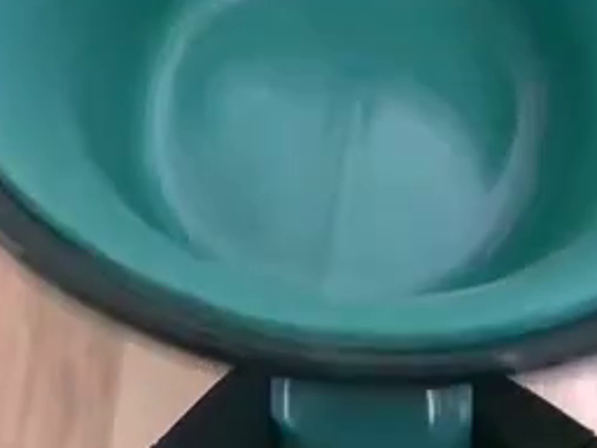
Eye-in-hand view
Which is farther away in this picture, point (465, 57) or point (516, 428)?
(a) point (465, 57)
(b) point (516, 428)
a
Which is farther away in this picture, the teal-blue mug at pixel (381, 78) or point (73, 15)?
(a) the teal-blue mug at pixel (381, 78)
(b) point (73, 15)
a
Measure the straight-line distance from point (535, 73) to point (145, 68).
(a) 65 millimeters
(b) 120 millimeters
a
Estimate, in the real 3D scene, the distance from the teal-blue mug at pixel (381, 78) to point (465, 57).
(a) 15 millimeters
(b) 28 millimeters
a
